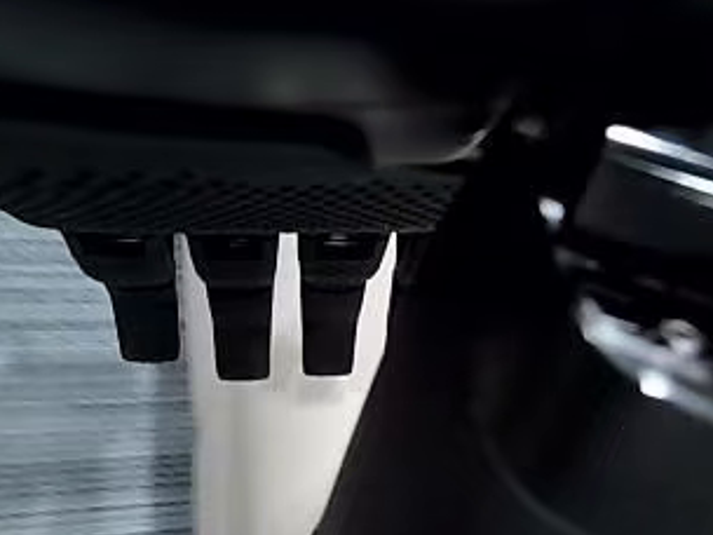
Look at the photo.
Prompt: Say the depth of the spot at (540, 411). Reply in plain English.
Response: Relative to the camera, the spot at (540, 411) sits at a depth of 0.063 m.

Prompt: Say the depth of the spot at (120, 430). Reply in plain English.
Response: Relative to the camera, the spot at (120, 430) sits at a depth of 0.637 m.

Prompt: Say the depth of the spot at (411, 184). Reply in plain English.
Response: Relative to the camera, the spot at (411, 184) sits at a depth of 0.075 m.

